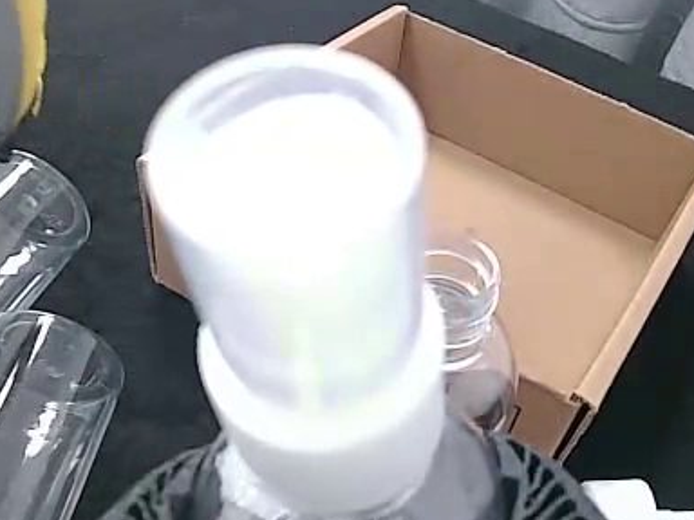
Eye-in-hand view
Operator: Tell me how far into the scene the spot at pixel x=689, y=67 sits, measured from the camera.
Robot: 0.554 m
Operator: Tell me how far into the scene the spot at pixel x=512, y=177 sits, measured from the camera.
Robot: 0.340 m
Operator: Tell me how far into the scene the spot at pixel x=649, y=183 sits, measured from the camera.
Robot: 0.321 m
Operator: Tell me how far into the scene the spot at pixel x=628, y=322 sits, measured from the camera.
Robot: 0.220 m
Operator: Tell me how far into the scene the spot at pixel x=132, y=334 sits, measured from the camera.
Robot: 0.268 m
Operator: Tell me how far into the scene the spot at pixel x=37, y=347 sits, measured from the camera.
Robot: 0.223 m
